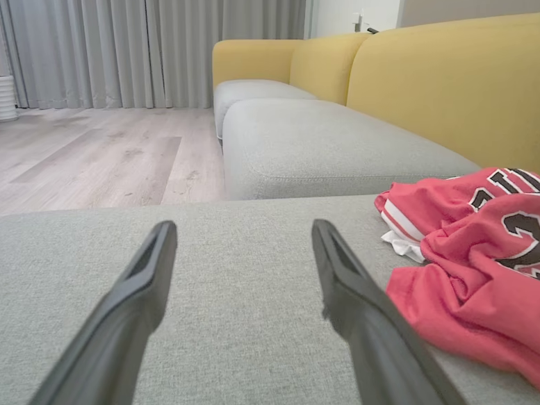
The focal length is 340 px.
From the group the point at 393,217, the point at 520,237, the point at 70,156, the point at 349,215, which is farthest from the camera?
the point at 70,156

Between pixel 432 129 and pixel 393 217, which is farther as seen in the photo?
pixel 432 129

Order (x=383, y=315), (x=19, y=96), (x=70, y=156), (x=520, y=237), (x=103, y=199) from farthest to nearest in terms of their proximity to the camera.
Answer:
(x=19, y=96)
(x=70, y=156)
(x=103, y=199)
(x=520, y=237)
(x=383, y=315)

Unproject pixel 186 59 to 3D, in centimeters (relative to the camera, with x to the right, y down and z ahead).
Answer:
(-85.8, -147.5, 343.4)

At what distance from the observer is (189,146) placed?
83.83 inches

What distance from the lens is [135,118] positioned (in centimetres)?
295.5

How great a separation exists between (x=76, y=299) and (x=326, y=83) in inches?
75.10

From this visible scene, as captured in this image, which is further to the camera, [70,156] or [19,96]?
[19,96]

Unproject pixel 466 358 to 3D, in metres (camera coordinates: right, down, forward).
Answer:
(0.129, 0.103, 0.230)

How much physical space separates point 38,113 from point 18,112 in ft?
0.76

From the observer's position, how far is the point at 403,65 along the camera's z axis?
1233 millimetres

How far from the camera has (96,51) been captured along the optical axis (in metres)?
3.25

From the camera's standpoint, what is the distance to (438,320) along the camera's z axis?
9.24 inches

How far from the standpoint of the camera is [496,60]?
0.84 meters

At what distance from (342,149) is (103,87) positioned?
3386mm

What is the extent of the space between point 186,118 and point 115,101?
102.6 cm

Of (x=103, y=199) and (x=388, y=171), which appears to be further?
(x=103, y=199)

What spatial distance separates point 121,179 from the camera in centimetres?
156.7

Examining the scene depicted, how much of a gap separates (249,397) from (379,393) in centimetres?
15.4

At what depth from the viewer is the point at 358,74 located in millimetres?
1602

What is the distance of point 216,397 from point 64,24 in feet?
13.02

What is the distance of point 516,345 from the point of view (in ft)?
0.71

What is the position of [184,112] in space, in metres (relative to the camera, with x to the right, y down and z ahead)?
(-0.846, -0.894, 3.305)
